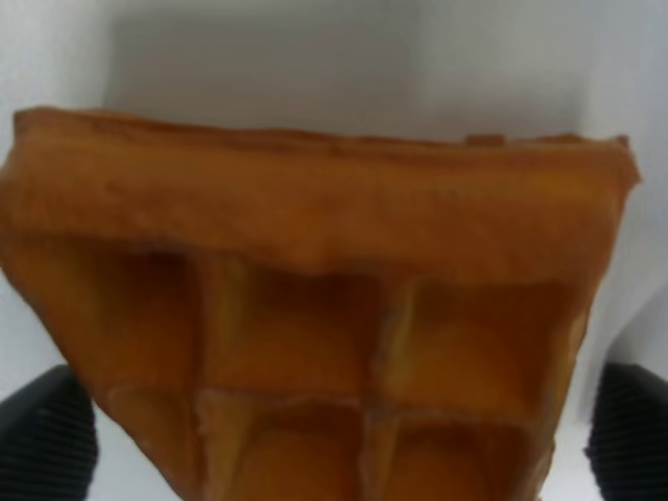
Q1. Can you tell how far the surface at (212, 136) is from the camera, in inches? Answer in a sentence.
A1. From where the picture was taken, the surface at (212, 136) is about 3.3 in away.

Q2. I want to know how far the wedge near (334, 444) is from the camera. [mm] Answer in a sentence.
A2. Looking through the camera, the wedge near (334, 444) is about 97 mm away.

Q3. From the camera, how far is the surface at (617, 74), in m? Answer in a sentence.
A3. The distance from the camera to the surface at (617, 74) is 0.095 m.

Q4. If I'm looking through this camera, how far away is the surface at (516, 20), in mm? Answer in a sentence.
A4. The surface at (516, 20) sits 93 mm from the camera.

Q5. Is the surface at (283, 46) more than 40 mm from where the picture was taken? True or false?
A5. true

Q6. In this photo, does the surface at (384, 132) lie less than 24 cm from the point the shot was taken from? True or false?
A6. true

